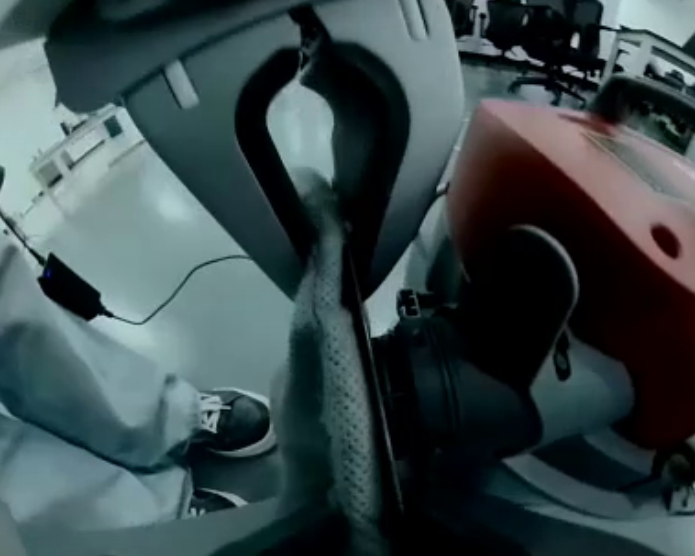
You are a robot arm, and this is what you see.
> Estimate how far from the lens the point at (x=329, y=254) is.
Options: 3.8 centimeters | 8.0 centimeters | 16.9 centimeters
8.0 centimeters
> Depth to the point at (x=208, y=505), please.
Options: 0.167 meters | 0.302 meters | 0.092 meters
0.302 meters
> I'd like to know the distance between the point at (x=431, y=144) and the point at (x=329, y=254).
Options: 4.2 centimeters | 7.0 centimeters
4.2 centimeters
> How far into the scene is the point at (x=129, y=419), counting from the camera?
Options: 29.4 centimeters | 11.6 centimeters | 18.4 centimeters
29.4 centimeters
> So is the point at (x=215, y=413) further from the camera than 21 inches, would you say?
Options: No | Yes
No
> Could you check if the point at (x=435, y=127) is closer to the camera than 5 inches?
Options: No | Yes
Yes
